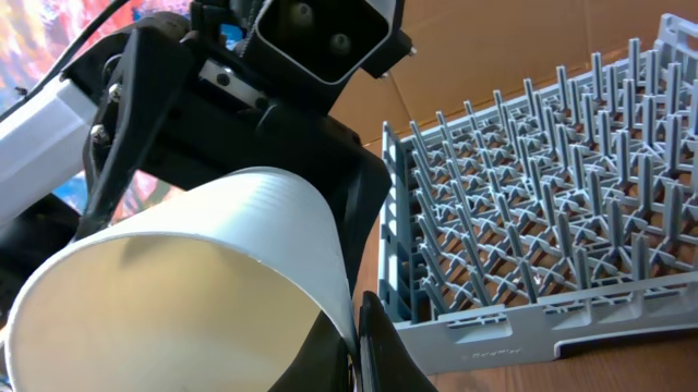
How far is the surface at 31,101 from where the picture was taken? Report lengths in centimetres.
Approx. 22.9 cm.
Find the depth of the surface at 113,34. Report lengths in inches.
Approx. 8.0 in.
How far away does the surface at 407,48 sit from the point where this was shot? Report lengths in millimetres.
Approx. 144 mm.
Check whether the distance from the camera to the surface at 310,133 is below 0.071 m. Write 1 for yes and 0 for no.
0
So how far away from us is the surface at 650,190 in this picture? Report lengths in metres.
Approx. 0.428 m.
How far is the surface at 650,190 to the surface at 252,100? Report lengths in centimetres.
Approx. 49.5 cm.
